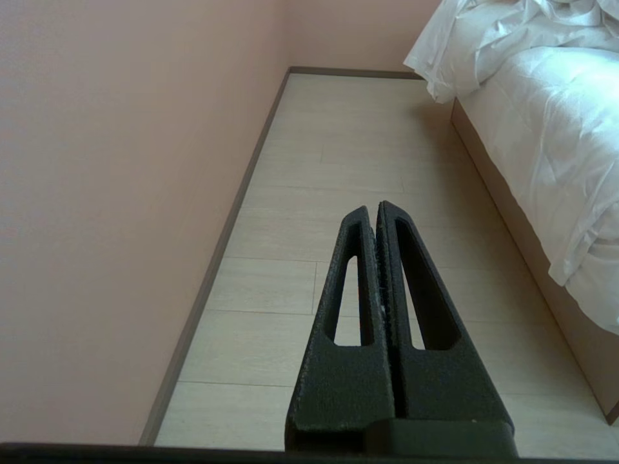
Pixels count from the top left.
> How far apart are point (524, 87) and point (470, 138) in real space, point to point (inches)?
Roughly 34.0 in in a straight line.
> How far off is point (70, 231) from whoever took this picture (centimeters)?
Looks like 52.2 cm.
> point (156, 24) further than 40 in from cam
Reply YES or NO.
NO
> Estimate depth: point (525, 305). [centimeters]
It's 101.7 cm away.
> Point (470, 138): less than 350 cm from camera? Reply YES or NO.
YES
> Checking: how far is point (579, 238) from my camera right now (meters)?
Point (579, 238) sits about 0.583 m away.
